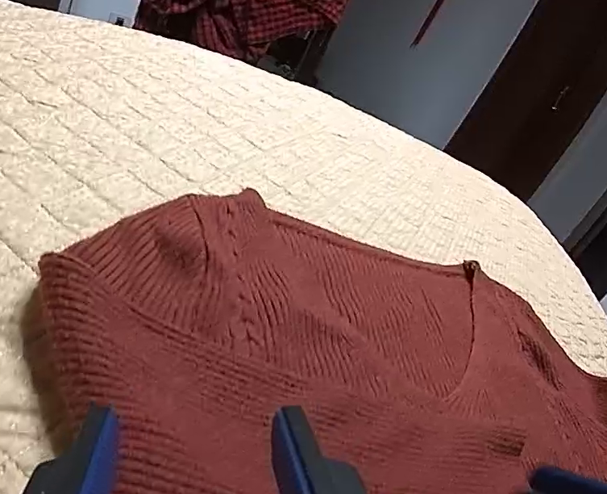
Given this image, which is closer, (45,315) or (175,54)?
(45,315)

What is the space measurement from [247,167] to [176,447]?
0.743 ft

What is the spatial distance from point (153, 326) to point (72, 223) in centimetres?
7.5

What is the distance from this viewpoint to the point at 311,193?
0.348m

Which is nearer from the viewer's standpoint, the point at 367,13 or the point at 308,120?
the point at 308,120

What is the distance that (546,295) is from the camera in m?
0.472

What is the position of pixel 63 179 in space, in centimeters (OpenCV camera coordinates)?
(-11.9, -3.6, 22.8)

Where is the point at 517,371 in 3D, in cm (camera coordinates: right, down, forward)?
(14.6, 7.8, 30.3)

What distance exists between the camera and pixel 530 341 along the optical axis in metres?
0.336

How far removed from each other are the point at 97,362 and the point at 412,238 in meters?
0.285

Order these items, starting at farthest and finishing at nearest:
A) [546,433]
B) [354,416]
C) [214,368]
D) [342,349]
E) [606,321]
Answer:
[606,321] > [546,433] > [342,349] > [354,416] > [214,368]

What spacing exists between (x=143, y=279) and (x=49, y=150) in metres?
0.107

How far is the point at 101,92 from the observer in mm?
312

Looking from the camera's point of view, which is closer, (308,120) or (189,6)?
(308,120)

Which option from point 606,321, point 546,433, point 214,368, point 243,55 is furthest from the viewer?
point 243,55

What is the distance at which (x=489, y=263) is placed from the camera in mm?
435

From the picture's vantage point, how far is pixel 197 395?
16.0cm

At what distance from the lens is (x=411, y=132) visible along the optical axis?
263.5 cm

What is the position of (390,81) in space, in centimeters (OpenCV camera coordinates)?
(53.7, -95.6, 276.2)

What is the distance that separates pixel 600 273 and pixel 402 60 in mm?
1802

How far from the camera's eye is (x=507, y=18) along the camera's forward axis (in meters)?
2.152

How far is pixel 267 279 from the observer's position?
23.3 centimetres

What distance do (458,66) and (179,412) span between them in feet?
8.507
